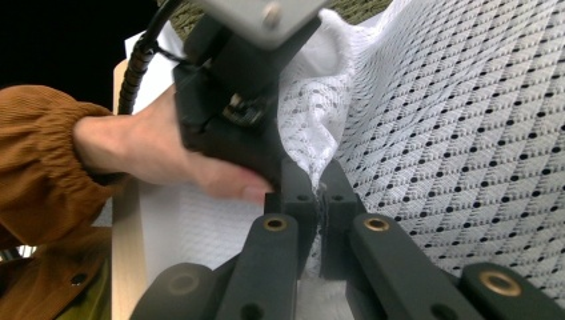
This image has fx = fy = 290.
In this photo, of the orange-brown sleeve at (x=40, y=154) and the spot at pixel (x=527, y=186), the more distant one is the orange-brown sleeve at (x=40, y=154).
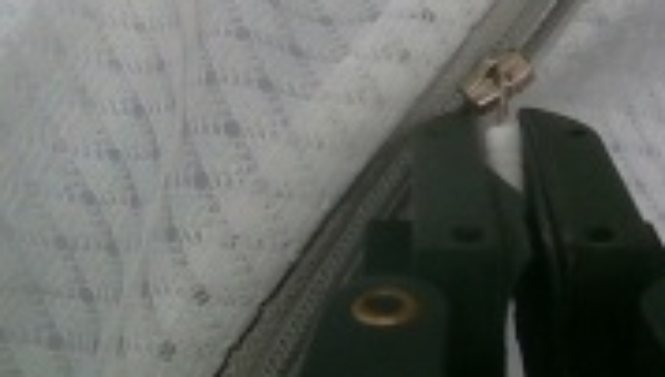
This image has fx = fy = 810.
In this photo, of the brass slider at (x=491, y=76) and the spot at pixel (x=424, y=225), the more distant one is the brass slider at (x=491, y=76).
